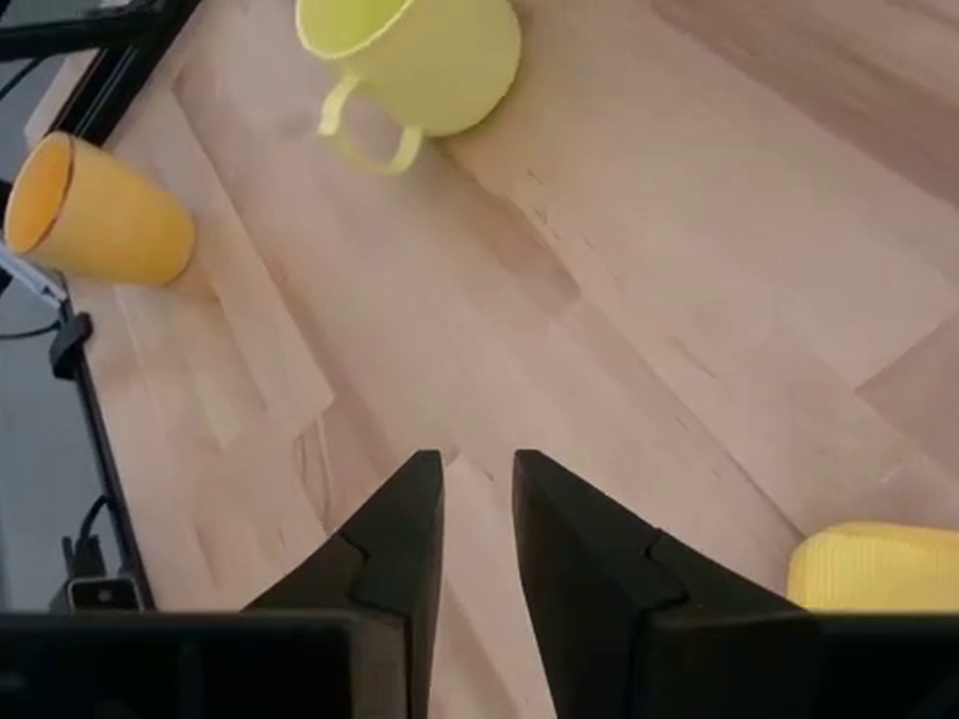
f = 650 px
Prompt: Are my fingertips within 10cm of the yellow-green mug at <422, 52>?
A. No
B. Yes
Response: A.

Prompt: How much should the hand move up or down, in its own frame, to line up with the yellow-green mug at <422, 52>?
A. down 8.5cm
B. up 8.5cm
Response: B.

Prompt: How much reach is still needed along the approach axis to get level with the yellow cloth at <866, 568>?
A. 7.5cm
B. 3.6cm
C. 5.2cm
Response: A.

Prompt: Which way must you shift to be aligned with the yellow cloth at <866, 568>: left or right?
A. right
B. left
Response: A.

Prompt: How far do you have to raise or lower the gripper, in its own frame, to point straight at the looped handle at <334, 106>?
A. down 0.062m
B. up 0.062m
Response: B.

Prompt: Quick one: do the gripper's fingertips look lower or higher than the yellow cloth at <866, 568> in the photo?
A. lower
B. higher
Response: B.

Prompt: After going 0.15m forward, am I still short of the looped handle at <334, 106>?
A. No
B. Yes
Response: B.

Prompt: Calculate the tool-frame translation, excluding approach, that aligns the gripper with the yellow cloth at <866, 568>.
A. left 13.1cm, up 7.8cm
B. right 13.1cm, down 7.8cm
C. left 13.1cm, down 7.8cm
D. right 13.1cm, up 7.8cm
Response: B.

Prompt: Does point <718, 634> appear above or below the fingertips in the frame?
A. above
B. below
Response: B.

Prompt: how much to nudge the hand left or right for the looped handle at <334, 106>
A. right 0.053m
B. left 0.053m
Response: B.

